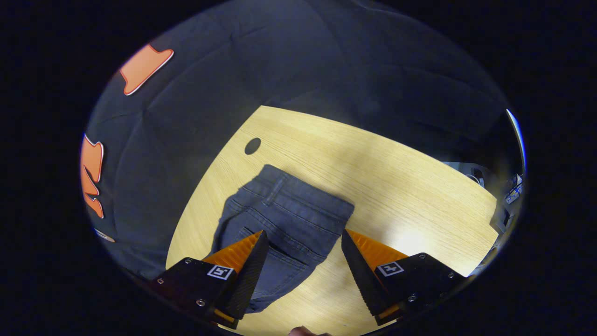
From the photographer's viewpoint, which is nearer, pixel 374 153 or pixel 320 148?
pixel 374 153

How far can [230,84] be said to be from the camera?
0.32 metres

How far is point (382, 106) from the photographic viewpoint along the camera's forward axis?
2.011ft

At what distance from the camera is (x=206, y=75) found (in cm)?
24.7

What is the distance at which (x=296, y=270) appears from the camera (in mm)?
177

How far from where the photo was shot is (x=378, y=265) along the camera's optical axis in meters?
0.07

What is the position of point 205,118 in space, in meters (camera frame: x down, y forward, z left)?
(-0.166, 0.328, 0.259)

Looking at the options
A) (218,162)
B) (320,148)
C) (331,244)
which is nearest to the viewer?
(331,244)

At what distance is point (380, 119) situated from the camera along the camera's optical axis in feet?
2.22

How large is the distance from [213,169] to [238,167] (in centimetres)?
11.4

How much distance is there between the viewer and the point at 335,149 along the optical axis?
276 millimetres

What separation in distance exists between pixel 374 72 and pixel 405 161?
1.794 feet

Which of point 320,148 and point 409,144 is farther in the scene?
point 409,144

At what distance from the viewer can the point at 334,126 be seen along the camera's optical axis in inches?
11.98

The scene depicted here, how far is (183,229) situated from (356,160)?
0.55 metres

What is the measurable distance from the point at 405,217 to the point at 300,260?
0.565ft

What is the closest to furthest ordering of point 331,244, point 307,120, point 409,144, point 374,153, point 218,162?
point 331,244, point 374,153, point 307,120, point 218,162, point 409,144

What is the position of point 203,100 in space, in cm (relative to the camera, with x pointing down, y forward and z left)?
(-21.3, 28.9, 25.3)

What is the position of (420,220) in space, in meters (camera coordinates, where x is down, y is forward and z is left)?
(0.084, 0.159, -0.182)

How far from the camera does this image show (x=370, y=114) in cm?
64.5

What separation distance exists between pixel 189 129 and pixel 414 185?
51.8 centimetres

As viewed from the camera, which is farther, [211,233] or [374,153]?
[211,233]

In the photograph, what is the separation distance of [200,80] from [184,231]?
509 mm
